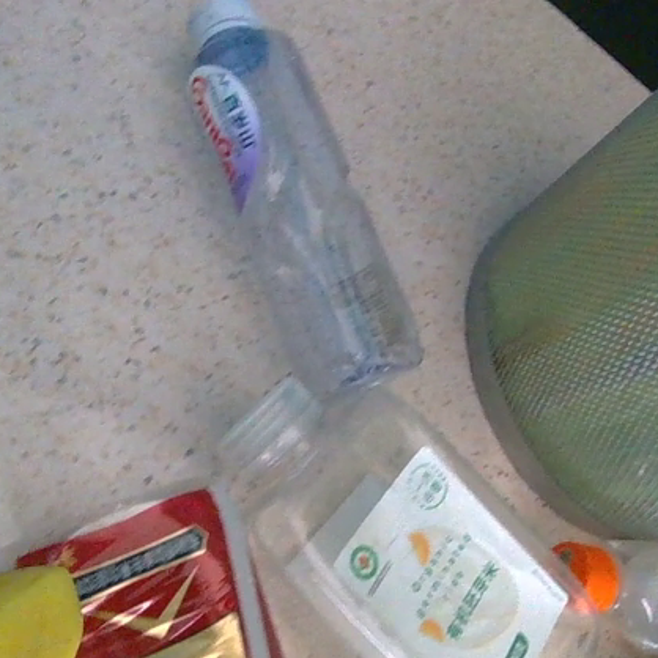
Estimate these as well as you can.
Depth-wise, along the approach, the white label at pixel column 441, row 591 lies in front of the fingers by 9.3 cm.
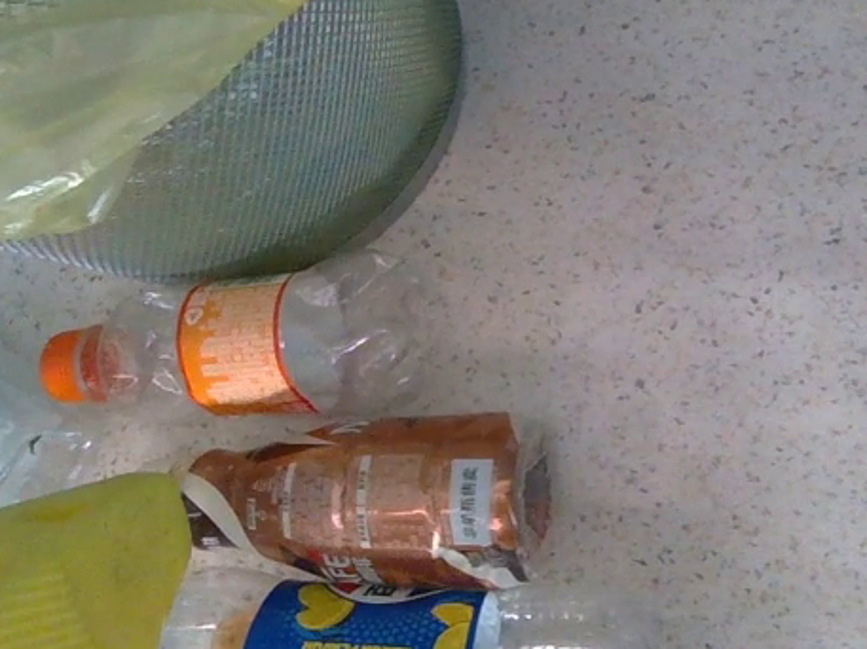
Depth-wise, along the approach, the bin at pixel column 291, row 131 lies in front of the fingers by 14.7 cm.
